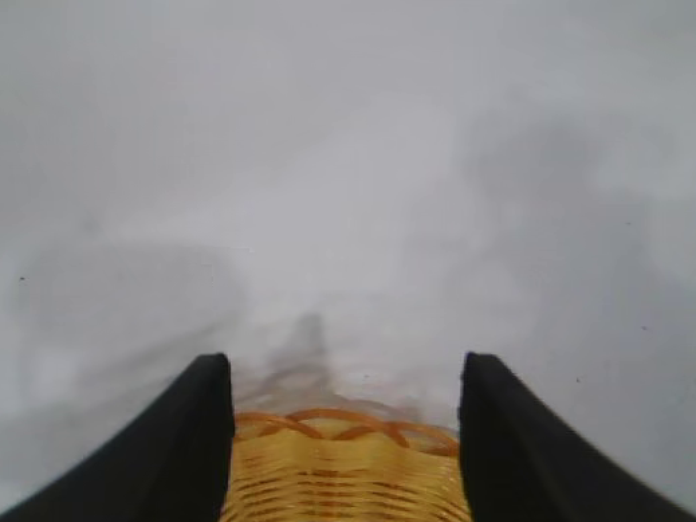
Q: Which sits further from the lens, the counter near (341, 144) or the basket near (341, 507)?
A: counter
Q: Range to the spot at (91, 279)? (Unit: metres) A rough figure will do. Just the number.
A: 0.25
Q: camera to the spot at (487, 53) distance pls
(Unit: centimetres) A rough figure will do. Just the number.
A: 31
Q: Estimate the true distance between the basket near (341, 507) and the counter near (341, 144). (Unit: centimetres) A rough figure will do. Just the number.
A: 14
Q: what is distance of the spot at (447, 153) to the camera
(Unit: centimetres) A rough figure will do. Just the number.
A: 28
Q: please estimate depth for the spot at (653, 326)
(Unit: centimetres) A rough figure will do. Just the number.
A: 27
